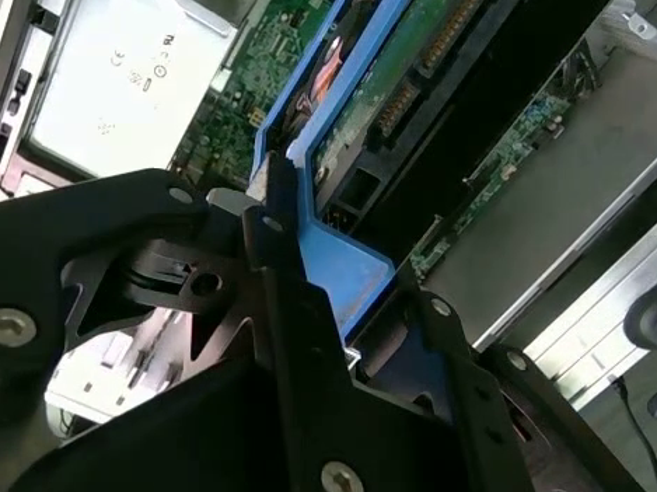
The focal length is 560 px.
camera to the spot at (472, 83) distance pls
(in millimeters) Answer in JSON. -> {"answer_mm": 125}
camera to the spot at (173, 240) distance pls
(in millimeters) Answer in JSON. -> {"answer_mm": 100}
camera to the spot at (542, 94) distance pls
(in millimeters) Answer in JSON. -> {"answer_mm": 450}
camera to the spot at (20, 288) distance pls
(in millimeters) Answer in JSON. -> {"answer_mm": 70}
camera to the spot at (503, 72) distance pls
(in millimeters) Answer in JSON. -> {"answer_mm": 124}
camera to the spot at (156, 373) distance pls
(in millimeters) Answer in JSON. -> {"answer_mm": 586}
